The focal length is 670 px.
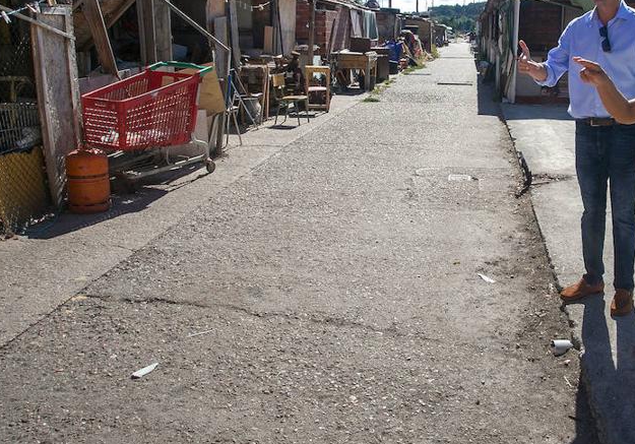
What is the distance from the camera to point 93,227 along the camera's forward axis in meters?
6.25

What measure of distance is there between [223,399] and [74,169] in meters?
3.89

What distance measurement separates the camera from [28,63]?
7303 mm

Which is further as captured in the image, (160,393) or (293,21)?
(293,21)

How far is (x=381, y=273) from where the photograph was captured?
4.88m

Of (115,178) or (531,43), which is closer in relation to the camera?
(115,178)

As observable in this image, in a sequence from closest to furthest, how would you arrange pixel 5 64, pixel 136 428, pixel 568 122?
pixel 136 428, pixel 5 64, pixel 568 122

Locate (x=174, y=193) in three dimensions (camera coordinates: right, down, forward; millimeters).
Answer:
(-1485, -321, 7461)

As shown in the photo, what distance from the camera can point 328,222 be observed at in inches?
244

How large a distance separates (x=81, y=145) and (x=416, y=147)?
476 centimetres

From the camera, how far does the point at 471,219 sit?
6155 mm

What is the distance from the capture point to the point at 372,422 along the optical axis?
10.0ft

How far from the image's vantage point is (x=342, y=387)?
3369mm

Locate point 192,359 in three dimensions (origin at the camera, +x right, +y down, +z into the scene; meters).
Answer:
(-0.64, 0.72, 3.76)

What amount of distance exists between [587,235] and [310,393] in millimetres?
1895

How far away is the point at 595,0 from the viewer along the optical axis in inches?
137

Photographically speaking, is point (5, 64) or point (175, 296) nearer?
point (175, 296)

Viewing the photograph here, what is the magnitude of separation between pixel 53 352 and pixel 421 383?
79.4 inches

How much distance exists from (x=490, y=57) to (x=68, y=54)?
18.9m

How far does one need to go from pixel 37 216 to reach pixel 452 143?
6056 mm

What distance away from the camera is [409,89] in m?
19.8

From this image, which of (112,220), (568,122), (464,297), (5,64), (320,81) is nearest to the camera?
(464,297)

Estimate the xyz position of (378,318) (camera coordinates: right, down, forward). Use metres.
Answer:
(0.38, 0.58, 4.12)
